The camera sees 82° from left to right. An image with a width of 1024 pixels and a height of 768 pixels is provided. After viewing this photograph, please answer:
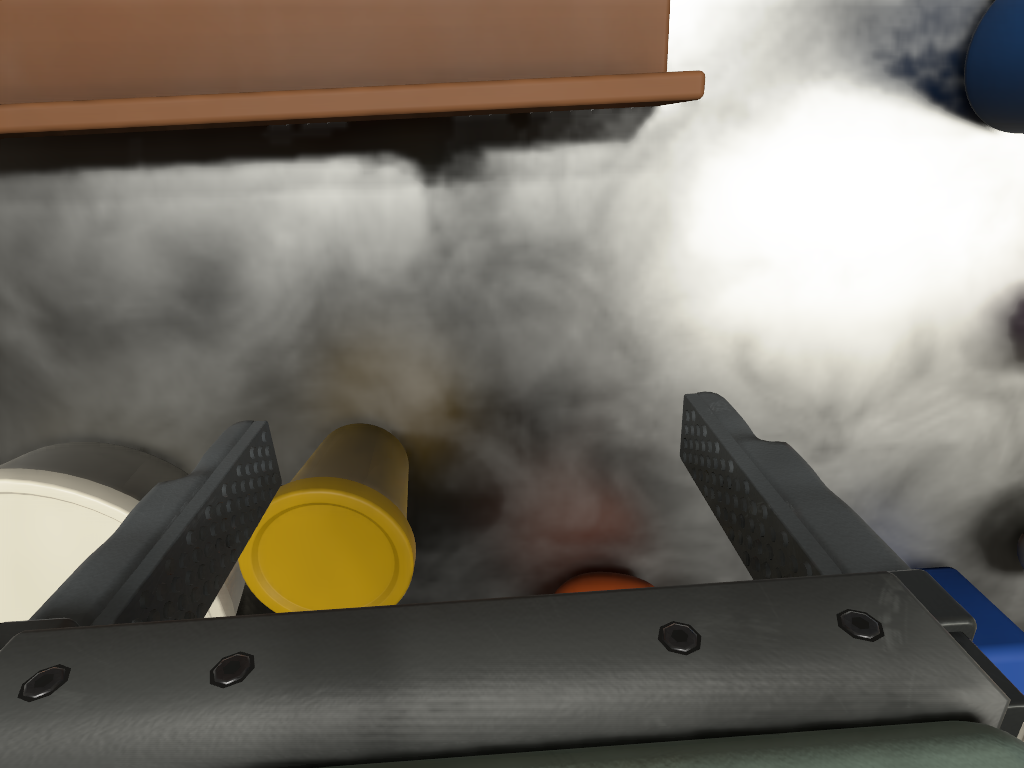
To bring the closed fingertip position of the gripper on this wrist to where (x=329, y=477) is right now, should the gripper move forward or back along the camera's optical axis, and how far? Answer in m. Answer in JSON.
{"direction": "forward", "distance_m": 0.046}

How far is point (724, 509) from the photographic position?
0.440 ft

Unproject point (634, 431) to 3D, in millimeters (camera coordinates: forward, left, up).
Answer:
(279, -58, -22)

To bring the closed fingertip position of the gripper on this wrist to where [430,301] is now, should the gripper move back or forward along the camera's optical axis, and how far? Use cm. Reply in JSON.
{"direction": "forward", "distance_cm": 8.8}

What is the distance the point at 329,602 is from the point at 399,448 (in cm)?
7.2

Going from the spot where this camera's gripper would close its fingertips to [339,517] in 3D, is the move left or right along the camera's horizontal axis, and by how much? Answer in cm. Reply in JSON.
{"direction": "left", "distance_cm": 5.2}

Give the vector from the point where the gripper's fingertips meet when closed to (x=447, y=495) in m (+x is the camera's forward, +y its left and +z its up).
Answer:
(0.126, 0.022, -0.039)

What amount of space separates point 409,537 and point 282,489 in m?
0.05

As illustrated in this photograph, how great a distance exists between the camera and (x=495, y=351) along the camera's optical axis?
26.1 centimetres

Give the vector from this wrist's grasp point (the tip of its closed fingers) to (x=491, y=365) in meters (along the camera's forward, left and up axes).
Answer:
(0.100, 0.000, 0.023)

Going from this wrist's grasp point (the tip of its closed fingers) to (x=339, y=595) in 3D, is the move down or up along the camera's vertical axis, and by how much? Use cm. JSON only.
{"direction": "down", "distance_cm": 6.4}

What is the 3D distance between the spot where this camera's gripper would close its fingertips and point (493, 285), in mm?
103

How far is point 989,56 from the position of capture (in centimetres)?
20.9

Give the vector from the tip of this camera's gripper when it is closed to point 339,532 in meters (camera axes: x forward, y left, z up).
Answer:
(0.047, 0.052, -0.038)

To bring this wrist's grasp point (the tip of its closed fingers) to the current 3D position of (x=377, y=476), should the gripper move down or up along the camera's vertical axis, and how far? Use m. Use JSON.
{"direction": "down", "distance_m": 0.021}

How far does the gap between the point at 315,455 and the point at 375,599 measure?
0.06m

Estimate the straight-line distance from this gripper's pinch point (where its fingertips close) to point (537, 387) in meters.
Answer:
0.11

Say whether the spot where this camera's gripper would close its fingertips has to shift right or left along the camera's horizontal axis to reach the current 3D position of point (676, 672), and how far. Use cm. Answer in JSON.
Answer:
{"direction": "right", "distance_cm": 2.6}

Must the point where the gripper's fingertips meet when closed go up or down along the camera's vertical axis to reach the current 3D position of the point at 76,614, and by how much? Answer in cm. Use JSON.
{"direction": "down", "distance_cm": 2.1}

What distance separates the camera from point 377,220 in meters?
0.24
